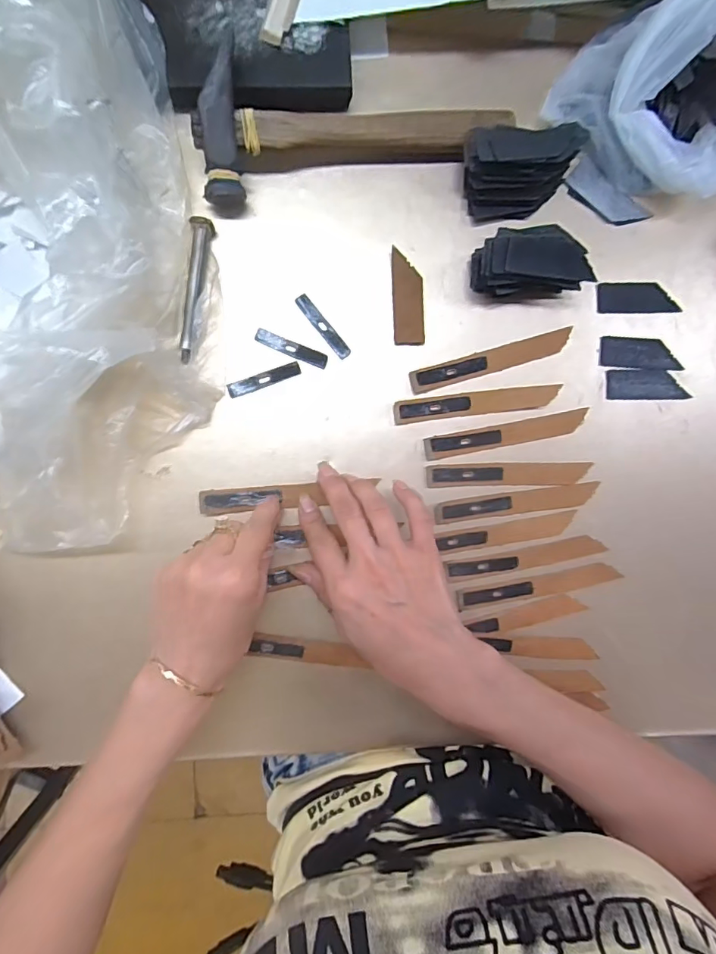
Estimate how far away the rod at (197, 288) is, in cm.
33.1
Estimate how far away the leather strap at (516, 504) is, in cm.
36.5
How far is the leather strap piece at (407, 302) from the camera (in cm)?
35.0
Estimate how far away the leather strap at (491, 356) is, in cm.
35.9
